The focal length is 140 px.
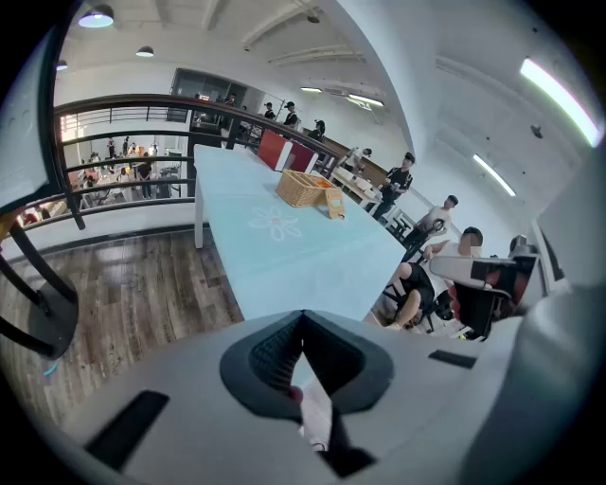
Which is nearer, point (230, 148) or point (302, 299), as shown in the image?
point (302, 299)

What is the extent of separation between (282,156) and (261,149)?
21.5cm

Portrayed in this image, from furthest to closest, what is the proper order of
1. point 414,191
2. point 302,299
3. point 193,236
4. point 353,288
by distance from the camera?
point 414,191 > point 193,236 > point 353,288 > point 302,299

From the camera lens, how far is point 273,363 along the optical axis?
69 millimetres

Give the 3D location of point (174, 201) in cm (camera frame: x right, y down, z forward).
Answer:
(-106.3, -33.6, 93.1)

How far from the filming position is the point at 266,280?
26.1cm

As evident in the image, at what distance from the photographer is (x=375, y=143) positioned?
13.344 ft

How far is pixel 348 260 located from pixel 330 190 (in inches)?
13.04

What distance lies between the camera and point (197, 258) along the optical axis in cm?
95.8

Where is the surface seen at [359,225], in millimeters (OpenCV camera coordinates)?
(292, -82, 709)

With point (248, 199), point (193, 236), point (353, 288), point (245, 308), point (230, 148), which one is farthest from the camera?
point (193, 236)

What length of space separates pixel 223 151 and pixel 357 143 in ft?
18.048

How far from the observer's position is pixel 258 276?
0.261m

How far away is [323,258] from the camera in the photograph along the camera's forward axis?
0.386 m

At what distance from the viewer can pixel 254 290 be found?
23.6 cm

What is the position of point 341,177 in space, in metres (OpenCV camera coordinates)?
(0.571, -0.953, 1.983)

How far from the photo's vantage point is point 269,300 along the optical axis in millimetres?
235

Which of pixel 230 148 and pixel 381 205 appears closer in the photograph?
pixel 230 148

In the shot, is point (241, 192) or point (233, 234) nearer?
point (233, 234)

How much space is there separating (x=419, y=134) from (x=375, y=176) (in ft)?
6.914

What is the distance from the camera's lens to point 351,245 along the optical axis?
51.5 centimetres

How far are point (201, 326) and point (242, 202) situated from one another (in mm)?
795

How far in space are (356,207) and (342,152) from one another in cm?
537.1
